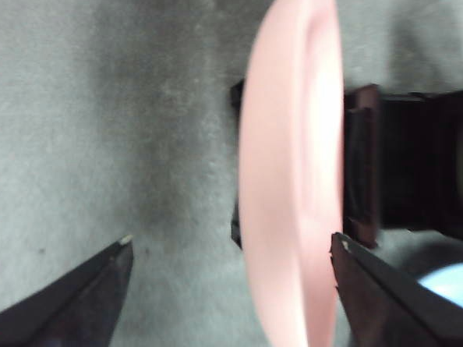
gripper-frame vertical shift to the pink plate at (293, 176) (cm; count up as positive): 2.2
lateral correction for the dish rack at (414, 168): right
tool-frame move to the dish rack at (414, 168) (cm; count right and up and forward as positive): (15.2, -4.1, 17.3)
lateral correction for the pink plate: right
